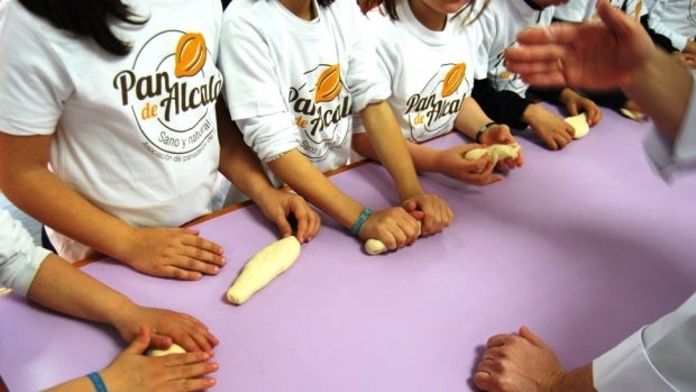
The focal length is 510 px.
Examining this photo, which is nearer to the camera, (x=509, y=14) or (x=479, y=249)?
(x=479, y=249)

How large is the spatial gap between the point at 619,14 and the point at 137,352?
0.66 metres

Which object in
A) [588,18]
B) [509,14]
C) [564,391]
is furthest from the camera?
[588,18]

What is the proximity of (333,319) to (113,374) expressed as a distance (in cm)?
24

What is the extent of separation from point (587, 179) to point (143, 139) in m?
0.76

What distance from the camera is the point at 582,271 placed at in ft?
2.42

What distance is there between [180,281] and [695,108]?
630 mm

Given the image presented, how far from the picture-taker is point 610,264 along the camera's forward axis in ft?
2.48

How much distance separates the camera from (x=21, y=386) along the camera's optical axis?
51 centimetres

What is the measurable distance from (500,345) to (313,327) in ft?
0.72

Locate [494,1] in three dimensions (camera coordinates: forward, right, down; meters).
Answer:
(1.04, 0.30, -0.39)

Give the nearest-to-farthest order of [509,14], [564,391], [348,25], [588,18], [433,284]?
[564,391] → [433,284] → [348,25] → [509,14] → [588,18]

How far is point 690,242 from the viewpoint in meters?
0.81

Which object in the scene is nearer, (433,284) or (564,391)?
(564,391)

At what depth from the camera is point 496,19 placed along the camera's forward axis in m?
1.04

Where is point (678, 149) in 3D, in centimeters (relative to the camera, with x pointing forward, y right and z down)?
(56, 36, -5)

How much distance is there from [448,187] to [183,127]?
46 cm

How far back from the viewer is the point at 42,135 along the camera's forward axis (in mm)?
590

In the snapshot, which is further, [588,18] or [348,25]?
[588,18]

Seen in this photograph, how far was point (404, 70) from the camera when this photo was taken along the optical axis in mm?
924

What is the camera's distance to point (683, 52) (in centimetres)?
162

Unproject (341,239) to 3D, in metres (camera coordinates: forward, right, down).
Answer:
(0.76, -0.01, 0.06)

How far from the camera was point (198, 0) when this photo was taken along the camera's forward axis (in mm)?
691
